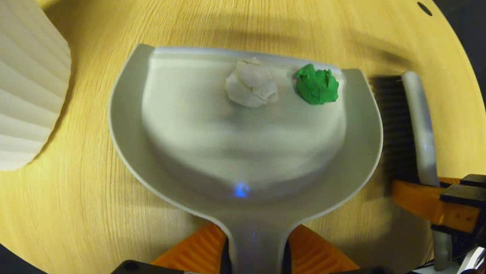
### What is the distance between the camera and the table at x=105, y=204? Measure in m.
Approximately 0.144 metres

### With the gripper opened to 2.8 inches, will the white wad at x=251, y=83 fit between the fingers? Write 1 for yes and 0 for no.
1

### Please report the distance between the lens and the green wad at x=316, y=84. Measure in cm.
Approximately 17.3 centimetres

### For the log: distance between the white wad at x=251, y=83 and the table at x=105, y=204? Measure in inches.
Approximately 6.8 inches

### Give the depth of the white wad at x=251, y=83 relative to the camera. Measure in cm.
Approximately 16.0 centimetres

